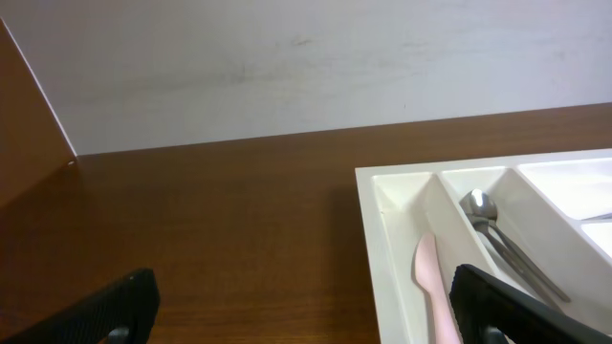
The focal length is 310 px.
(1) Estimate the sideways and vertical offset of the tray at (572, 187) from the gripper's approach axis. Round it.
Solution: 31 cm to the right and 10 cm down
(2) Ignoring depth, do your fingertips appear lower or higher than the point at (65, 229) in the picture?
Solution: lower
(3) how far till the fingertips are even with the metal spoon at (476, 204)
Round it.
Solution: 23 cm
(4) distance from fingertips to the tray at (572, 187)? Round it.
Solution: 40 cm
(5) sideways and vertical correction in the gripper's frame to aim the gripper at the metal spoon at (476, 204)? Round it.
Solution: 19 cm to the right and 11 cm down
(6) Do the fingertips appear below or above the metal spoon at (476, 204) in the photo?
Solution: below
